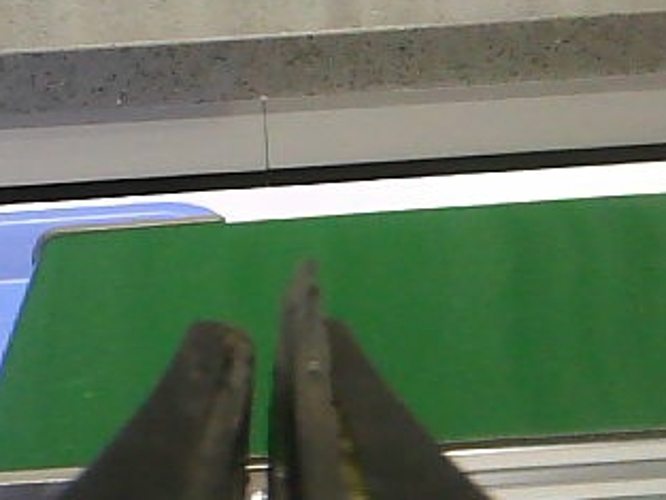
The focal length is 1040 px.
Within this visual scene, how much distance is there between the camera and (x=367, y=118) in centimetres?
62.0

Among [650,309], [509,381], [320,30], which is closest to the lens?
[509,381]

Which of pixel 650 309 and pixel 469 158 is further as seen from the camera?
pixel 469 158

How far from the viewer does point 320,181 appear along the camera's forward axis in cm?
64.1

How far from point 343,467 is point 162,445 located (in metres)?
0.015

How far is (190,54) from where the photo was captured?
0.583 m

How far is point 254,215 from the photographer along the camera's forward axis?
1.964 ft

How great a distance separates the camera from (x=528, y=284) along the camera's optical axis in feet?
1.270

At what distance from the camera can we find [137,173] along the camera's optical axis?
62.7 centimetres

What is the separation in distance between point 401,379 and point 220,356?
236 mm

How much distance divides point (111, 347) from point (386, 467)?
289 mm

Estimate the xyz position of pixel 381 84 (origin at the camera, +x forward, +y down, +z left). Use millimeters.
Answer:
(604, -97, -29)

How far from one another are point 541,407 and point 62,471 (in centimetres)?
14.2

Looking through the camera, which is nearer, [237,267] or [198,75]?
[237,267]

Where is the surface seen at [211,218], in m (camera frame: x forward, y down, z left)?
(0.497, -0.015, 0.058)

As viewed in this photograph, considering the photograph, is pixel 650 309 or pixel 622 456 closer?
pixel 622 456

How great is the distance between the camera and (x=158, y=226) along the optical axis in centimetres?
43.6

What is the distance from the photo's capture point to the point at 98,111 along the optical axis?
1.964ft

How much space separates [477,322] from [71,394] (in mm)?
138

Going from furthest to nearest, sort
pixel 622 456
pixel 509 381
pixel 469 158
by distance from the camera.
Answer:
pixel 469 158 → pixel 509 381 → pixel 622 456

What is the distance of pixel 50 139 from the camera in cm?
60.8

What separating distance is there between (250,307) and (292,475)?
0.943 ft

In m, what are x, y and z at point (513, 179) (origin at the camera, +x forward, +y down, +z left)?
(0.629, -0.042, -0.108)
